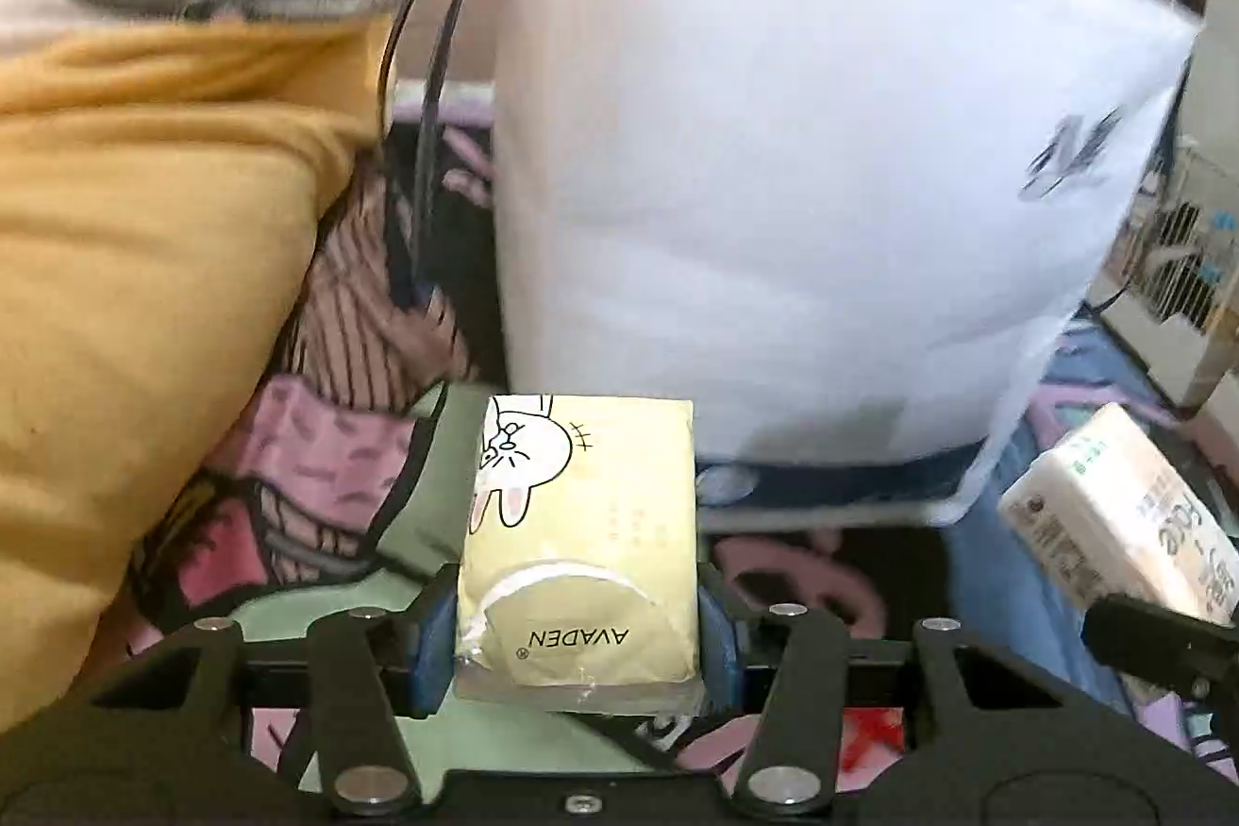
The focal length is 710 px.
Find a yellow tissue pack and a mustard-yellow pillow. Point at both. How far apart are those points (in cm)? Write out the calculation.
Yellow tissue pack: at (581, 552), depth ≈ 13.1 cm
Mustard-yellow pillow: at (50, 343), depth ≈ 22.4 cm
Difference across the image ≈ 22.1 cm
Depth difference = 22.4 - 13.1 = 9.3 cm
Straight-line distance = sqrt(difference across the image^2 + depth difference^2) = sqrt(22.1^2 + 9.3^2) = 24.0 cm
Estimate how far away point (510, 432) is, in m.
0.149
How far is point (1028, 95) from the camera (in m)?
0.197
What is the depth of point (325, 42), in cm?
48.3
